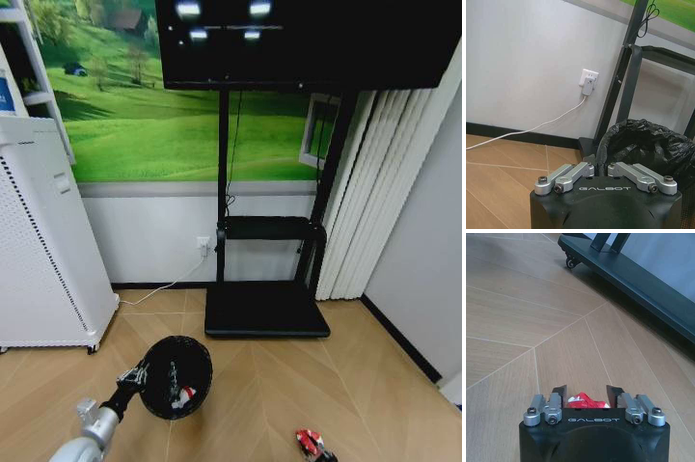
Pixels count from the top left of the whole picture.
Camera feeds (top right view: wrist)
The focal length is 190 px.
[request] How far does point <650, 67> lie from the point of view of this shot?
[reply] About 1.000 m
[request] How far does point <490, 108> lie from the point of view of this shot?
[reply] About 0.902 m
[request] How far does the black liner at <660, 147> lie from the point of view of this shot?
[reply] About 0.265 m
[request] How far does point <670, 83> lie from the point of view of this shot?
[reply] About 1.055 m
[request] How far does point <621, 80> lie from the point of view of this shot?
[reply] About 0.846 m
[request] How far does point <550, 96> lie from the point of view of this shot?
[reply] About 0.941 m
